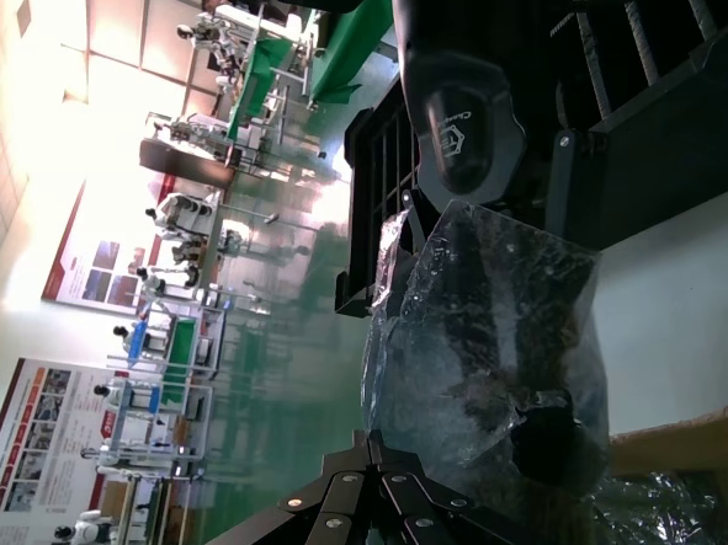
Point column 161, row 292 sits 6.71 metres from the camera.
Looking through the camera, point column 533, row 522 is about 0.18 metres away.
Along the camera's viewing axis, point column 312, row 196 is 4.40 metres out.
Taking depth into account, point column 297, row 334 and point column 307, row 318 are 0.22 metres apart.
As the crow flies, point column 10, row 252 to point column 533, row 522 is 8.55 metres.
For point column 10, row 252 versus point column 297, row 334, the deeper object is point column 10, row 252.
